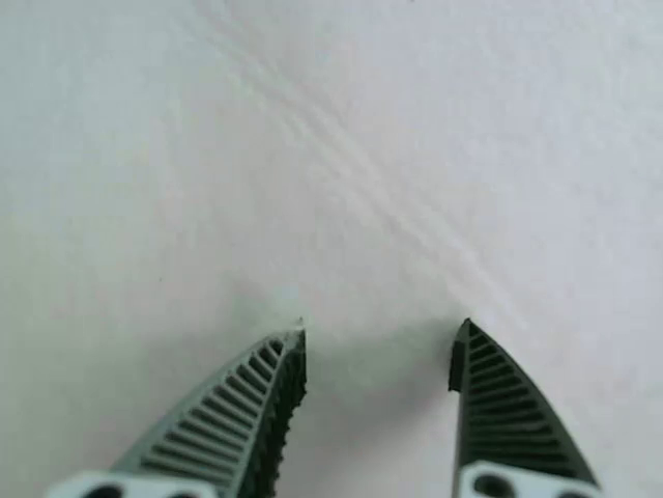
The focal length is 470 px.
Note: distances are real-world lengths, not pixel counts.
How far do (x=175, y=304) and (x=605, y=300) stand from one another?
0.123m

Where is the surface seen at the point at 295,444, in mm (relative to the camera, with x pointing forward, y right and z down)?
(138, -11, 54)

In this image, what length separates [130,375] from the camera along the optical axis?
14.2 cm

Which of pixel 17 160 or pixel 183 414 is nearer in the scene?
pixel 183 414

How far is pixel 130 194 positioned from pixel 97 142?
1.9 centimetres

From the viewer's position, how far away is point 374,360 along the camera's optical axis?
0.445 ft

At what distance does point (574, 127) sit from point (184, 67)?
0.371 ft

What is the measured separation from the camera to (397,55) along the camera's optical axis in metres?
0.135

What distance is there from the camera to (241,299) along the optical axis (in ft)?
0.454

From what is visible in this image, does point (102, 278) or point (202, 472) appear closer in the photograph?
point (202, 472)

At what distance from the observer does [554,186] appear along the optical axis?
0.131m

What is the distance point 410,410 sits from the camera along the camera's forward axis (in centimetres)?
13.5

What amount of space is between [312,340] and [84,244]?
75 millimetres

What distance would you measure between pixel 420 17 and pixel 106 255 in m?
0.115

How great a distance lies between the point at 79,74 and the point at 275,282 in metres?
0.086

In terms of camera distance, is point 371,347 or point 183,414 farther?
point 371,347

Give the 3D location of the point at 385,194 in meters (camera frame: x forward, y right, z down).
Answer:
(0.134, 0.015, -0.019)

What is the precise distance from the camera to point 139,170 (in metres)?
0.140

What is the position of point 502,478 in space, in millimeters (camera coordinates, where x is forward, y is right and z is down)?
(74, 27, 34)

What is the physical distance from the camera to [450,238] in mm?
133

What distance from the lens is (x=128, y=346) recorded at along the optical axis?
0.464 feet
